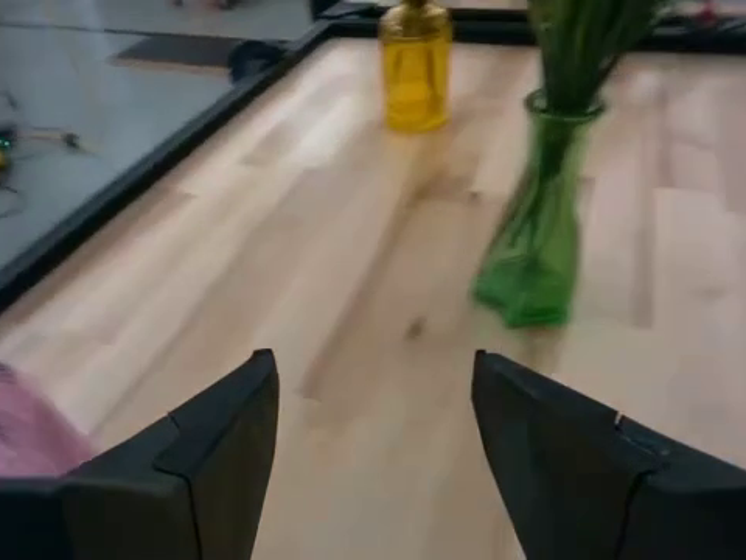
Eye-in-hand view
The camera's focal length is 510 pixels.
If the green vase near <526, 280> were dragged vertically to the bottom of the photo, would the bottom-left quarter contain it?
No.
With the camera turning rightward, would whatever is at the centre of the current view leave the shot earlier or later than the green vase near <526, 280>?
Earlier.
